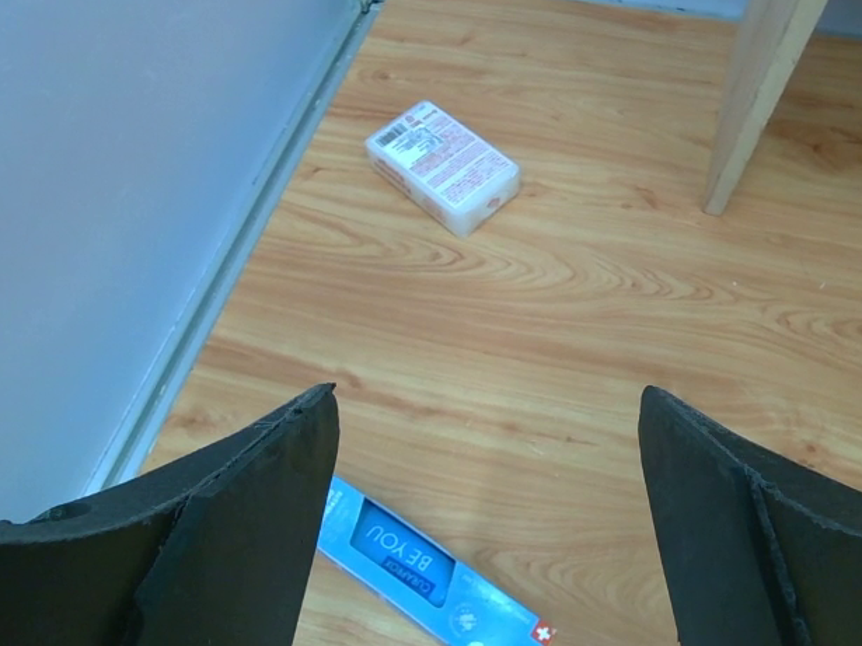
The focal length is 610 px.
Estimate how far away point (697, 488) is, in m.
0.107
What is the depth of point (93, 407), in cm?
41.8
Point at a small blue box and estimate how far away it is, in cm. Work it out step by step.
Pixel: (372, 544)
Edge pixels: (405, 613), (448, 553)
Size in pixels = √((448 - 405)² + (613 - 553)²) = 74 px
Physical size ≈ 3.9 cm
Depth = focal length × physical size / size in pixels = 610 × 3.9 / 74 = 32.1 cm
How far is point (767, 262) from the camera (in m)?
0.451
